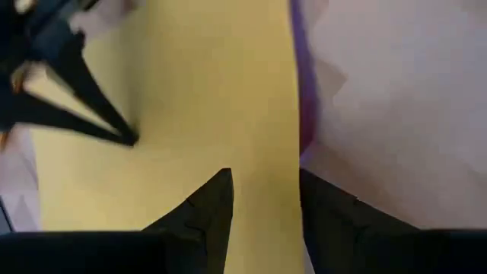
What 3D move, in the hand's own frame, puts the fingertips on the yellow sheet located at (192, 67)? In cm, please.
left: 4.5 centimetres; up: 4.2 centimetres; forward: 7.2 centimetres
